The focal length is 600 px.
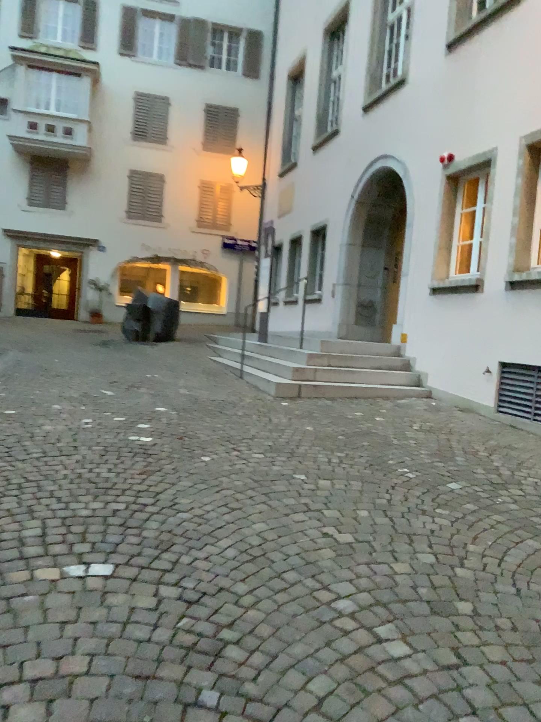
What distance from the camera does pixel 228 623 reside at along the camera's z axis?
2.29 meters

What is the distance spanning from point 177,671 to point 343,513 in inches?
65.4

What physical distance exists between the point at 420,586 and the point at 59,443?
2.79 m

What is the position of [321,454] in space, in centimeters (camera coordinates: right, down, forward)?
(40, 78, 461)

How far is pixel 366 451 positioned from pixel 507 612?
2282mm

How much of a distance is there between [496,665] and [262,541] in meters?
1.23

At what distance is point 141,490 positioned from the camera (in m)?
3.58

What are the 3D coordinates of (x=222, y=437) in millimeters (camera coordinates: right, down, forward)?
(-383, 687, 4867)

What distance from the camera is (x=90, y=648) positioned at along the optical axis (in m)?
2.05

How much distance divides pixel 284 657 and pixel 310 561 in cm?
76

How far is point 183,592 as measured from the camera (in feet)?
8.14

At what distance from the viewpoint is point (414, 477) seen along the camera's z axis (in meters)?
4.21

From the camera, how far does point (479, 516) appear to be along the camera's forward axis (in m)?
3.57

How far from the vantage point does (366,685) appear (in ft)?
6.59

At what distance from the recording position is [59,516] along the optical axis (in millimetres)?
3096

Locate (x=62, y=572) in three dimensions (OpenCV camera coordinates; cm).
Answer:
(-88, 93, 253)

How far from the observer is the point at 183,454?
4.36m
